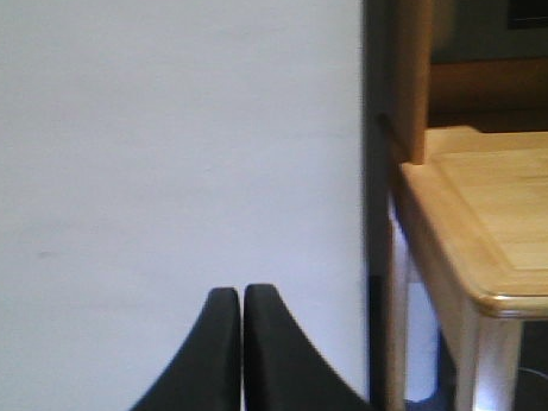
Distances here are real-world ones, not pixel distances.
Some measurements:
The point at (208, 250) and the point at (319, 311) sit about 19 centimeters from each other.
The distance of the point at (228, 17) from the point at (152, 238) is about 33 centimeters.
The distance from the camera to the point at (114, 131) comes out to 77 centimeters.
Seen from the camera, the point at (41, 292) lies at a depth of 88 centimeters.
Looking through the camera, the point at (228, 17) is about 71 centimeters away.
